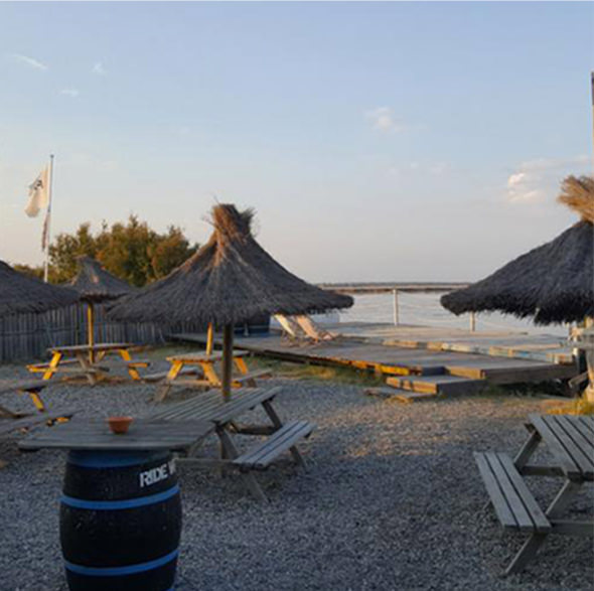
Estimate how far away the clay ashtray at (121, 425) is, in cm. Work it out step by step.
Edge pixels: (107, 421), (132, 421)
True size ≈ 12.1 cm
Apparent size = 132 - 107 = 25 px
Focal length ≈ 710 px
Depth = focal length * true size / apparent size = 710 * 12.1 / 25 = 343.6 cm
